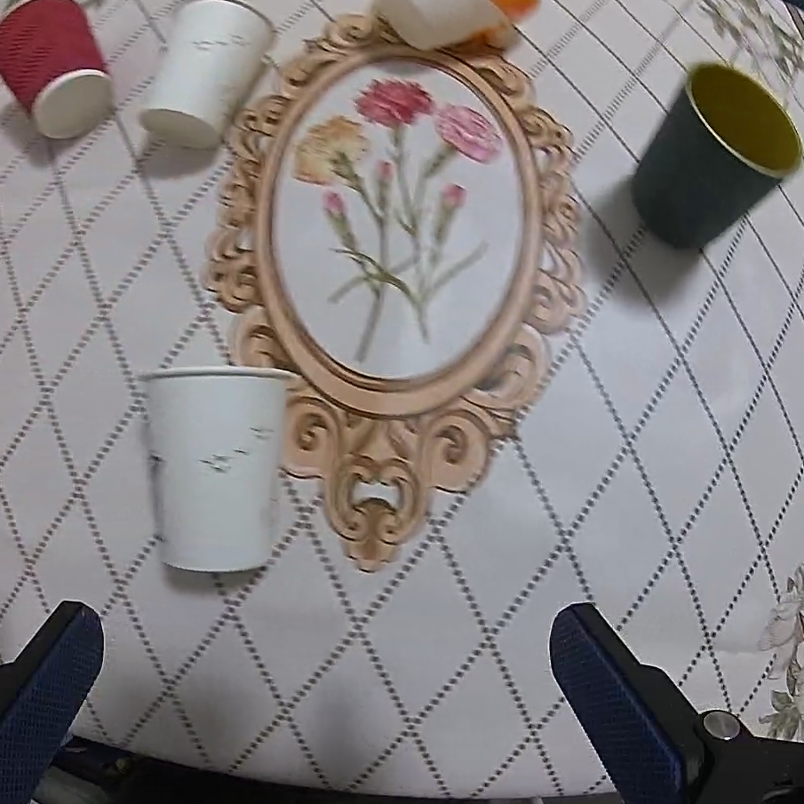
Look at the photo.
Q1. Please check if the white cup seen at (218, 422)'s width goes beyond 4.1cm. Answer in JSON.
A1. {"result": true}

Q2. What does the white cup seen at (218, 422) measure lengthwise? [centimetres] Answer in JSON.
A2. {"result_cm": 9.0}

